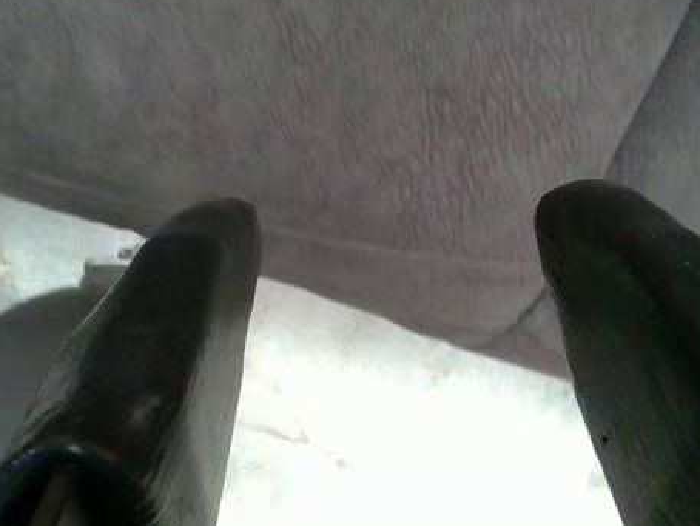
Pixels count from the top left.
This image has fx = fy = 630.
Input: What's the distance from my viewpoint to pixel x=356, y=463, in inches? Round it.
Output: roughly 28 in
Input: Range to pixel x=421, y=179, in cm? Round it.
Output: roughly 23 cm
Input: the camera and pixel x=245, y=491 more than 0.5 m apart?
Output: yes
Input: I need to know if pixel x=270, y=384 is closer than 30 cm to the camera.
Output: no
